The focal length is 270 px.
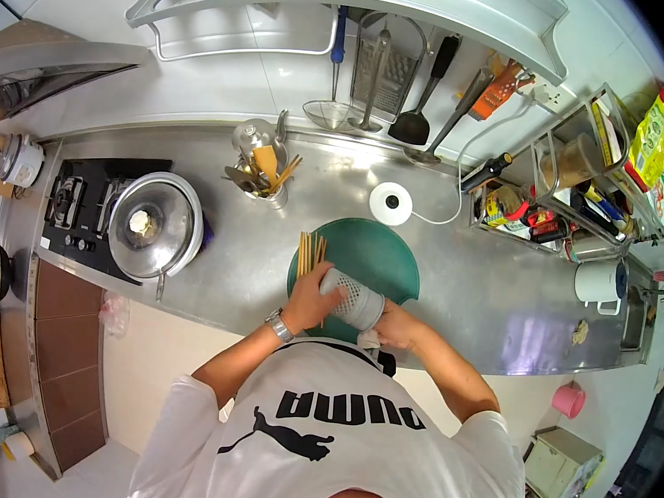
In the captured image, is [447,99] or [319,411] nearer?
[319,411]

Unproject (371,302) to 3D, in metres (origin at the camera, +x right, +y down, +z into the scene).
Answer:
(0.065, 0.086, 0.429)

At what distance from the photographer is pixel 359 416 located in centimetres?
27.5

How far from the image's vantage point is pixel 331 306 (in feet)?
1.350

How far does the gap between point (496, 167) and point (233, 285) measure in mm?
768

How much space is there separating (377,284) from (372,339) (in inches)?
11.13

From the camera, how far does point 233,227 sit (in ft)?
2.396

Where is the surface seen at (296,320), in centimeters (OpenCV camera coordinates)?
(-5.4, 11.2, 41.0)

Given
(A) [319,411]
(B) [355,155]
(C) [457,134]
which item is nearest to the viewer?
(A) [319,411]

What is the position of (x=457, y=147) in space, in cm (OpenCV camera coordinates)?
(35.6, -28.3, 66.1)

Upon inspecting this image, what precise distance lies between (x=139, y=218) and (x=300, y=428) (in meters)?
0.547

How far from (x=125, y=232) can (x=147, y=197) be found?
10.5 cm

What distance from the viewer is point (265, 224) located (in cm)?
74.8

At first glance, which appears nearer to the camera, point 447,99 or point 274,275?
point 447,99

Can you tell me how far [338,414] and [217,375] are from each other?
20.5 centimetres

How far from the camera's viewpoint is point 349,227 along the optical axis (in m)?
0.720

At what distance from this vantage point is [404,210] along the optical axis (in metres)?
0.732

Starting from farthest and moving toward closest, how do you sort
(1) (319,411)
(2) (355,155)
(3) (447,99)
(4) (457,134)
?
(2) (355,155), (4) (457,134), (3) (447,99), (1) (319,411)

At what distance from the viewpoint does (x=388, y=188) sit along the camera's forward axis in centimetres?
72.5

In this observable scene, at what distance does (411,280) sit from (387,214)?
0.189 m

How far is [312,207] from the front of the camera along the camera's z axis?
3.816 feet

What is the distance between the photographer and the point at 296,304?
16.73 inches
